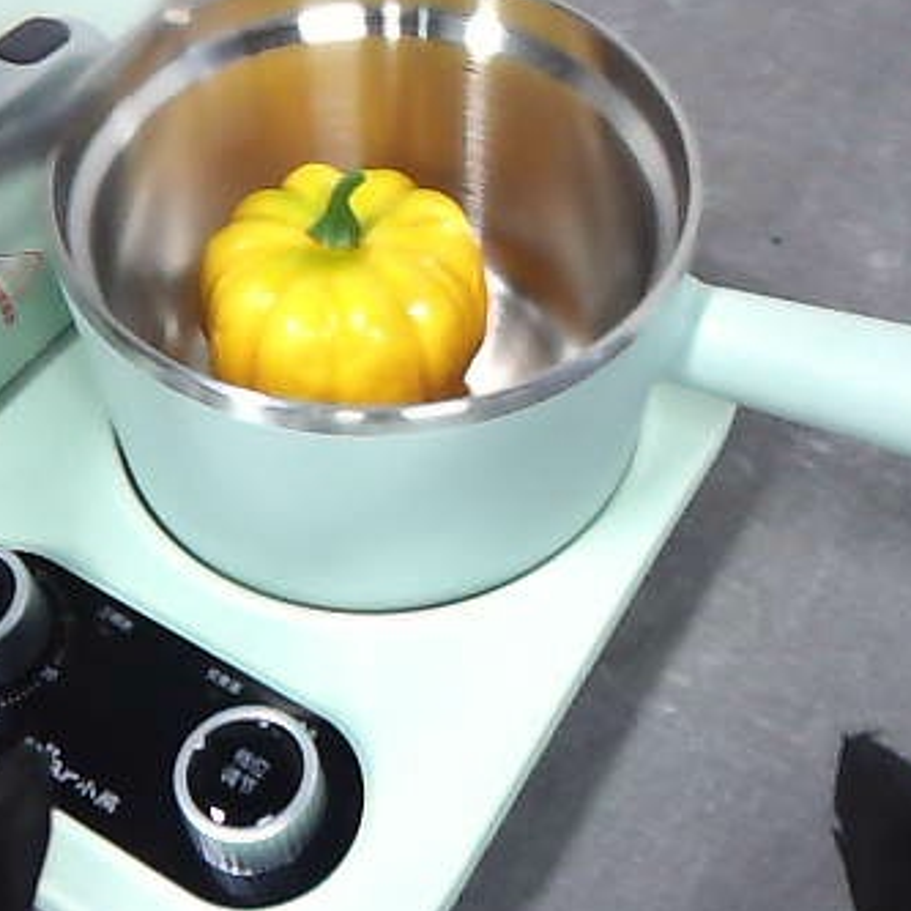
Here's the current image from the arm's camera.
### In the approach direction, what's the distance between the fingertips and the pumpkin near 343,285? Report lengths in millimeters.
215 millimeters.

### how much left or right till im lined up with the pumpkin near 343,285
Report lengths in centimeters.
Left by 2.6 centimeters.

